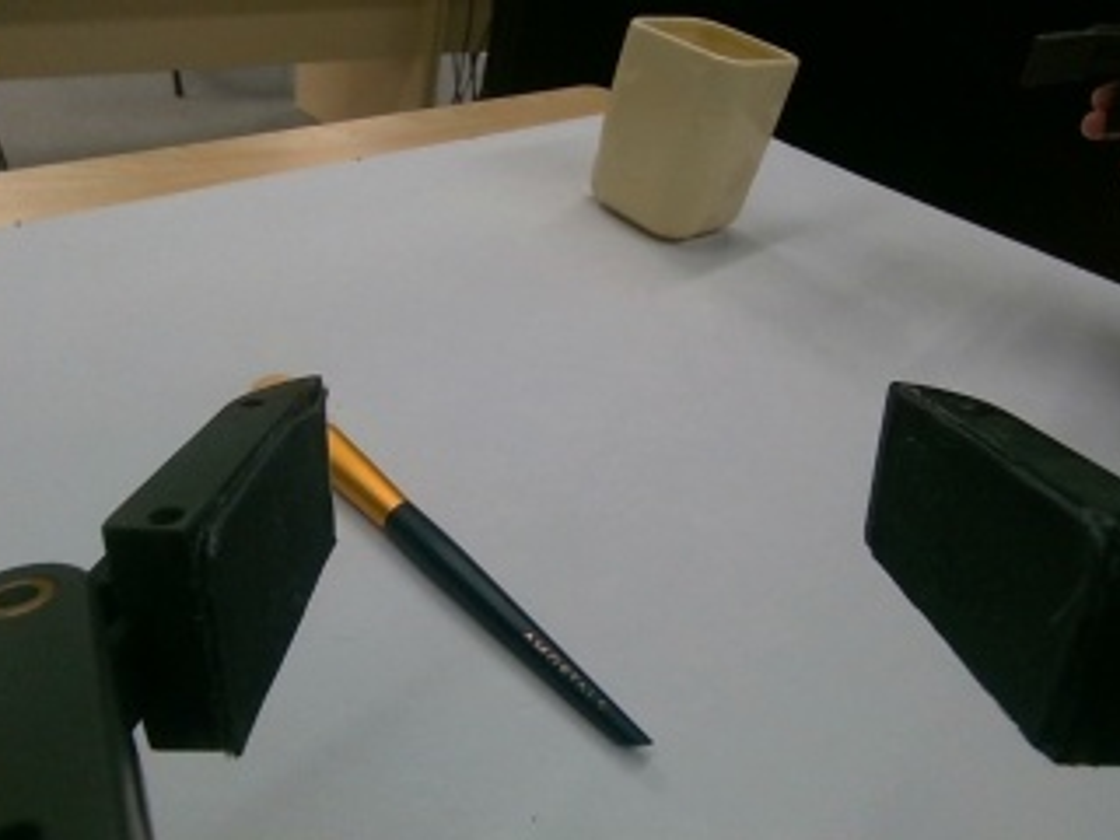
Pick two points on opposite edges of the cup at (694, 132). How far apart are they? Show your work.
Actual size ~ 10.0 cm
Edge pixels: (609, 98), (761, 159)
Size in pixels = sqrt((761 - 609)**2 + (159 - 98)**2) = 164 px
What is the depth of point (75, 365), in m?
0.290
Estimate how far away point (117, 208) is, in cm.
38.6
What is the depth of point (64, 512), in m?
0.238
